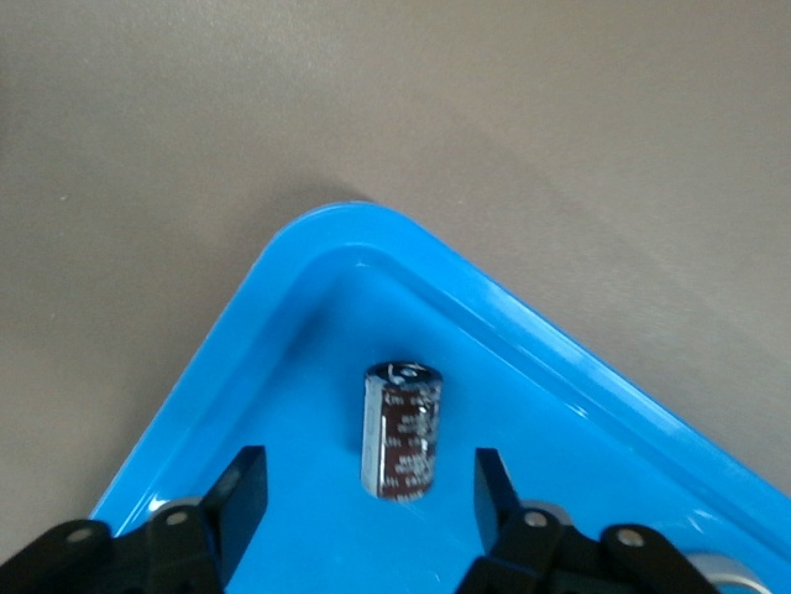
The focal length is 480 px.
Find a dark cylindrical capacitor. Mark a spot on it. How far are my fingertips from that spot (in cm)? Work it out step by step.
Where the fingertips would meet: pixel (369, 483), depth ~ 16.4 cm
Dark cylindrical capacitor: pixel (403, 428), depth ~ 17.3 cm
Ahead = object depth - fingertip depth = 17.3 - 16.4 = 0.9 cm
Right of the fingertips ~ 1.2 cm
Down from the fingertips ~ -1.7 cm
Total distance = sqrt(ahead**2 + right**2 + down**2) = sqrt(0.9**2 + 1.2**2 + (-1.7)**2) = 2.3 cm
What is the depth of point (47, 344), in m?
0.20
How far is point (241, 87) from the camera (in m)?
0.18
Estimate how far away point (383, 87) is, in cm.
17.7
